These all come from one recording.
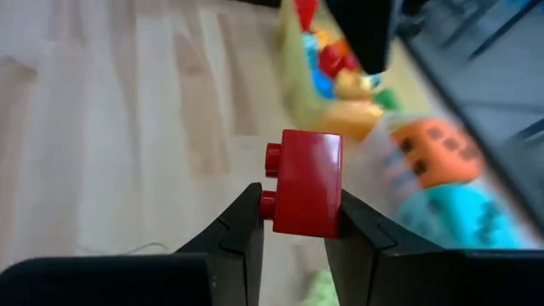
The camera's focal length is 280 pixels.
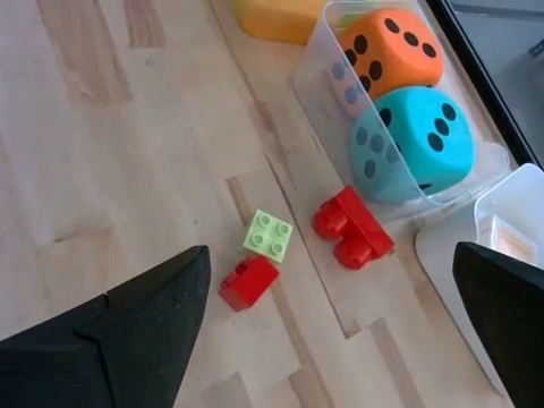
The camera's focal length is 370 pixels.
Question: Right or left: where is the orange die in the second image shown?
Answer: Right

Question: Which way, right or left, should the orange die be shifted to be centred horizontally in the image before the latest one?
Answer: Left

